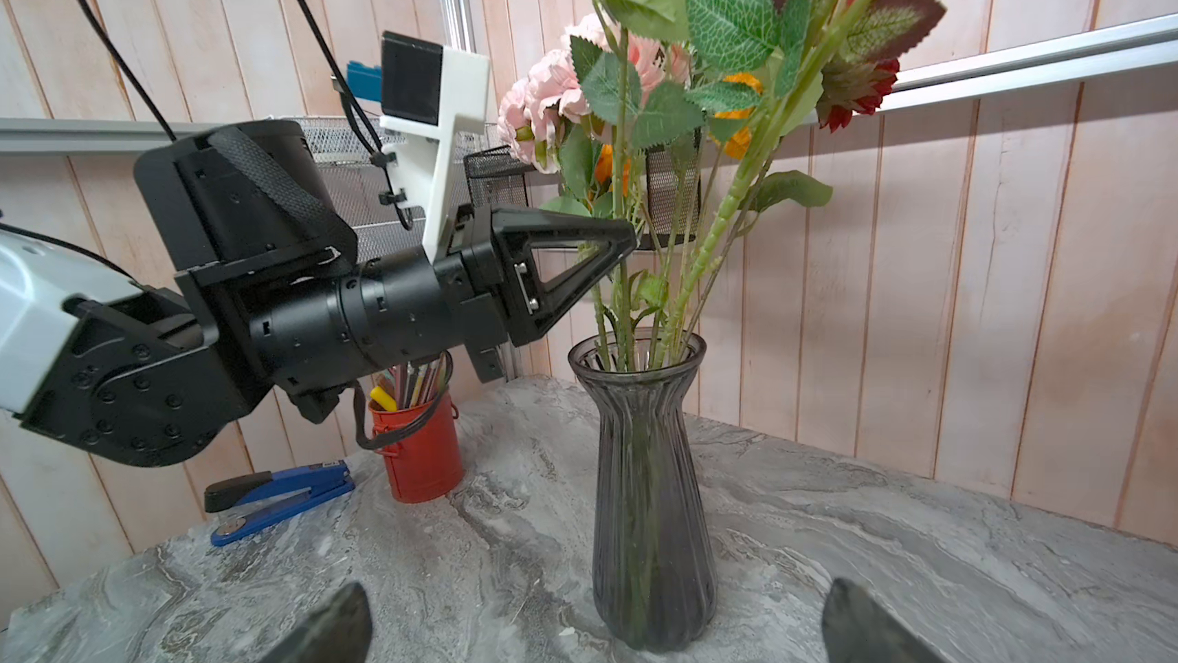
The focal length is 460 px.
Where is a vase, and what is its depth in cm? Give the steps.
Pixel: (651, 570)
Edges: (638, 371), (650, 650)
Size in the image = √((650 - 638)² + (650 - 371)²) = 279 px
Physical size ≈ 20.4 cm
Depth = focal length × physical size / size in the image = 460 × 20.4 / 279 = 33.6 cm
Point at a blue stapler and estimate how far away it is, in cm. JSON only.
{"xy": [317, 481], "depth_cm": 59.5}
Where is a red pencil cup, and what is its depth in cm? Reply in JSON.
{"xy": [423, 461], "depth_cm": 56.6}
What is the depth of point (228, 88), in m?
0.59
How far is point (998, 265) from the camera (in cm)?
43.6
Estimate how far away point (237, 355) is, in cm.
22.9
